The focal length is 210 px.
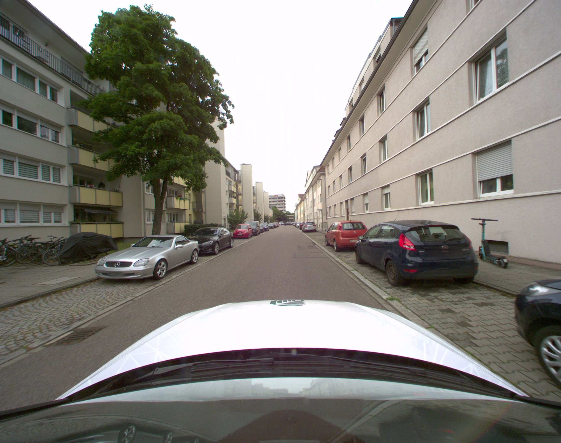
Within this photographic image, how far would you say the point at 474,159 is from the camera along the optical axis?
6960 millimetres

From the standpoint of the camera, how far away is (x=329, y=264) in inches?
292

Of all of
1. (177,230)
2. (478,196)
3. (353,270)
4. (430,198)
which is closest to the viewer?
(353,270)

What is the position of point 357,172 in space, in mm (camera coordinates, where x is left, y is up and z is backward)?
(-6274, 4120, -18172)

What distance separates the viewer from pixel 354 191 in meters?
19.0

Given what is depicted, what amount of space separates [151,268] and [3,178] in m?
13.1

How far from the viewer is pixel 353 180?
62.5 feet

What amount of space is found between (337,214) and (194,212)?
19.4 metres

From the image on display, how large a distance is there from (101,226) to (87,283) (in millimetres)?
14083

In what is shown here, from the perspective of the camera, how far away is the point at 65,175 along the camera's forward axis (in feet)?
48.7

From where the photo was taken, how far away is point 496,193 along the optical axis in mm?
6314

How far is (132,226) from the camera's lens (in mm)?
18604

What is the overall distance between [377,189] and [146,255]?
1344cm

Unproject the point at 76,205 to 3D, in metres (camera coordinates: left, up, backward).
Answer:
(15.60, 1.07, -15.78)

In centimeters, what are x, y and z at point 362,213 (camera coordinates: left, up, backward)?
(-632, 52, -1699)

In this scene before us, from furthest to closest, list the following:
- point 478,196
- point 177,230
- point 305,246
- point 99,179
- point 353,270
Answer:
point 177,230 > point 99,179 > point 305,246 > point 478,196 > point 353,270

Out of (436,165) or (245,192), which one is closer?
(436,165)

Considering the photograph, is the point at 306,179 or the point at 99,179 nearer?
the point at 99,179

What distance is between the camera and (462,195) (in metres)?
7.33

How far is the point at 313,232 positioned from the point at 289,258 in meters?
19.1

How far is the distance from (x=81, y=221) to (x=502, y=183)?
915 inches

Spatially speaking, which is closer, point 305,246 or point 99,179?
point 305,246

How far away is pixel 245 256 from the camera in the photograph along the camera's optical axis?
9984 millimetres
